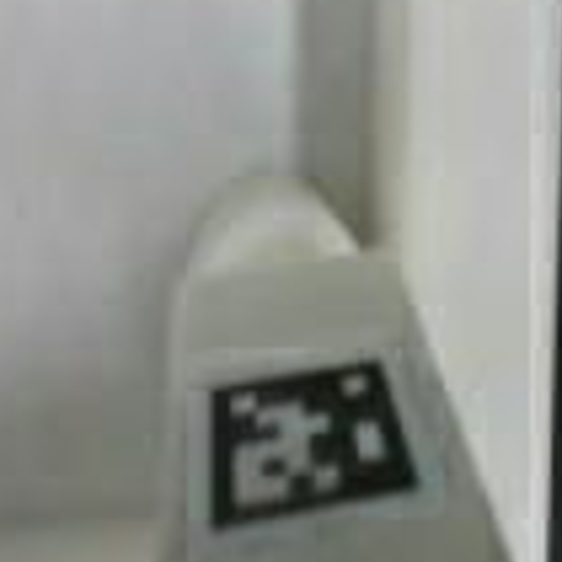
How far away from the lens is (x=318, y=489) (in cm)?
8.2

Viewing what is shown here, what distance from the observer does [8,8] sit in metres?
0.150

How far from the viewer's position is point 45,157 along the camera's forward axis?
152 millimetres

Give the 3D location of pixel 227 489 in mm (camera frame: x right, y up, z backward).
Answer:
(-5, -11, -83)

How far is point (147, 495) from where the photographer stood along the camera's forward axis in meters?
0.159

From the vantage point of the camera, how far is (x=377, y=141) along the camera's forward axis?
0.503ft

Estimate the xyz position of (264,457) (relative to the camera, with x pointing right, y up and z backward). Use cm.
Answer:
(-0.2, -1.0, -8.6)

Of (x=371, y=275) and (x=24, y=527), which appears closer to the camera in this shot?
(x=371, y=275)

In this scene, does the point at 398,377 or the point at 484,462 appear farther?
the point at 484,462

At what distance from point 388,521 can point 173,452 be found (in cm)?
2.4

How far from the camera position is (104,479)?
0.516 feet

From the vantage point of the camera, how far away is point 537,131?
5.31 inches

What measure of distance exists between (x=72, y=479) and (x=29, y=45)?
1.72 inches

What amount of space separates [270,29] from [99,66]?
30 mm

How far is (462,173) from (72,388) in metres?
0.073

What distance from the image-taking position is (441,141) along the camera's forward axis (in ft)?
0.437

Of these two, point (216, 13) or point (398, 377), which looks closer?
point (398, 377)

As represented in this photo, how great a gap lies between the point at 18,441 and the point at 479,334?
0.081 metres

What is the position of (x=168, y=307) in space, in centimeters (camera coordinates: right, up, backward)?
(-2.0, -0.3, -15.6)

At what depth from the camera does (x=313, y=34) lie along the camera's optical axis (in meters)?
0.155
